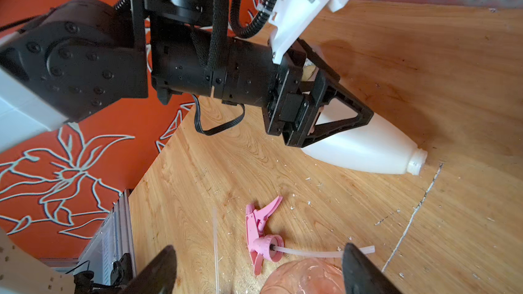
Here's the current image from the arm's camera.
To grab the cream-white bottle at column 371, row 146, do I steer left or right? right
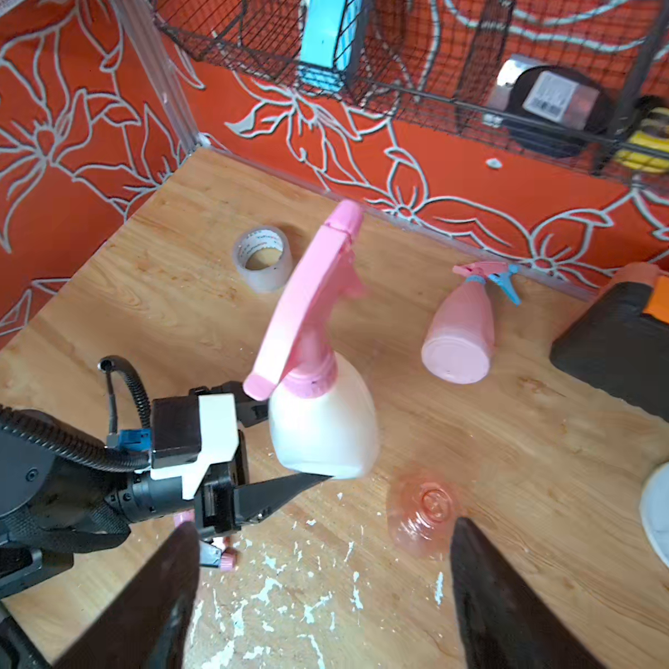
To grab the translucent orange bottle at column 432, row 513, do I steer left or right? right
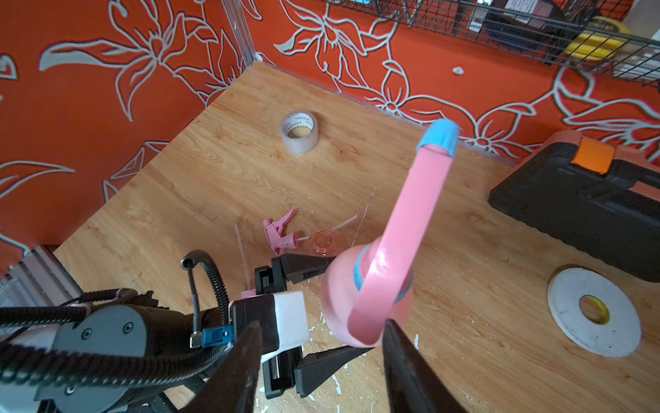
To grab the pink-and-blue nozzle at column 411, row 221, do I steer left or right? right
